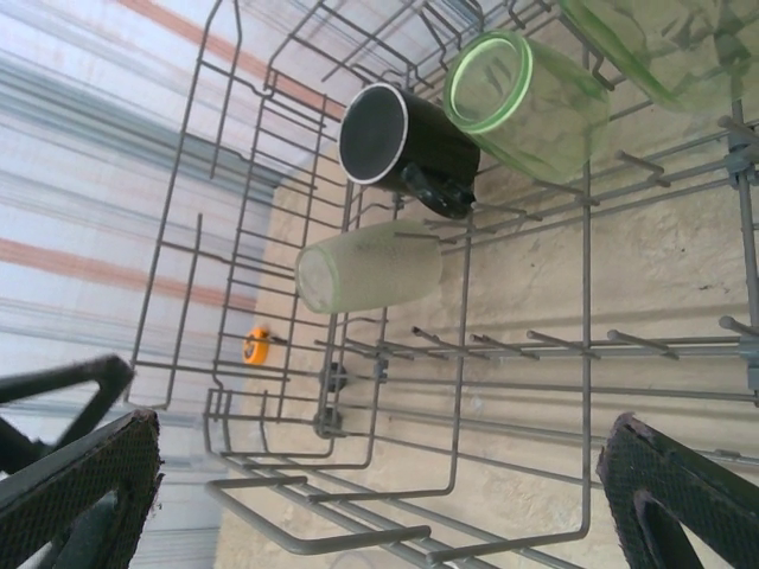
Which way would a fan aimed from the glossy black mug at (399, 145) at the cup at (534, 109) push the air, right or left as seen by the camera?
Right
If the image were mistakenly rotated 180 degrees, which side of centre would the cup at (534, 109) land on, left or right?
Left
